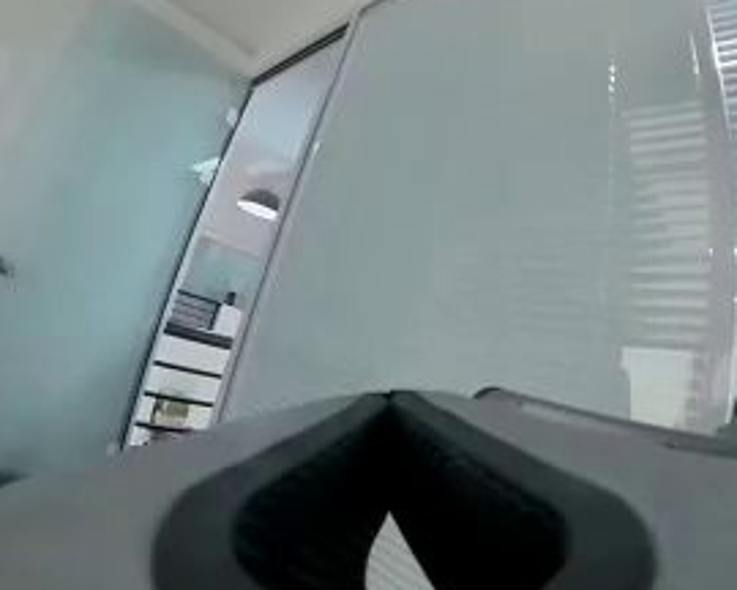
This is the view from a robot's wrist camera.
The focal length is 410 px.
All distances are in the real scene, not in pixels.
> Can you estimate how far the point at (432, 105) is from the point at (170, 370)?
It comes to 2.23 m.
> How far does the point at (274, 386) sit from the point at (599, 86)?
1.03 m or so.
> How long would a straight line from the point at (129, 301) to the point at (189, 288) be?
Somewhere around 0.55 m.
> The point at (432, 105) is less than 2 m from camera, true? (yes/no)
yes
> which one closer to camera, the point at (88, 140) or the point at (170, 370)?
The point at (88, 140), by the look of it.
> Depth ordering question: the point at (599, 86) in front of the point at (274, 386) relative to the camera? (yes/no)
yes
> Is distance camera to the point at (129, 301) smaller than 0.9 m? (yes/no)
no
